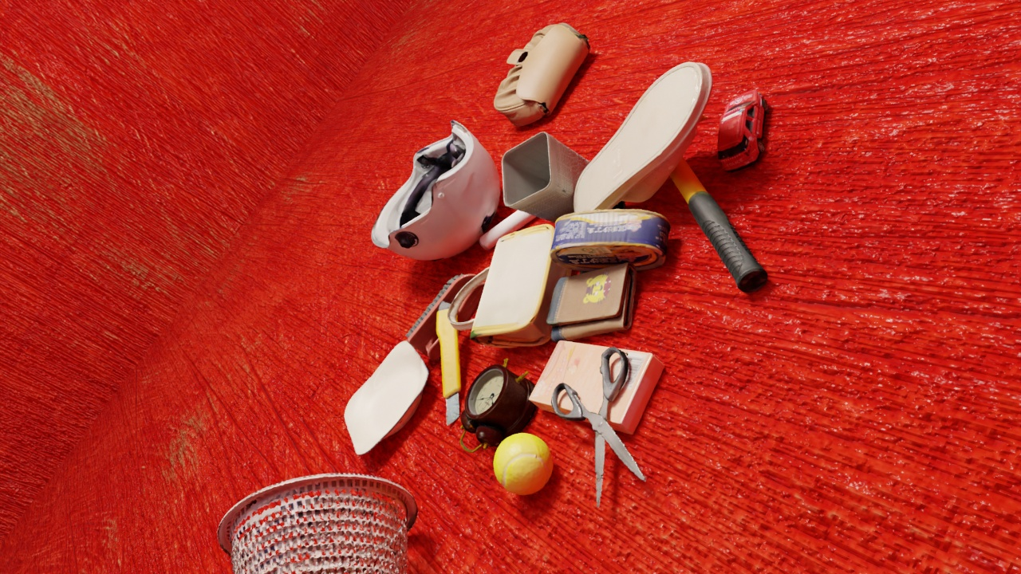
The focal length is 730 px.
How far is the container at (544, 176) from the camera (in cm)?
105.1
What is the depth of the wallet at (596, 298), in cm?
89.9
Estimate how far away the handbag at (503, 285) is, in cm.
100.9
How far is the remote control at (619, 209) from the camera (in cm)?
96.9
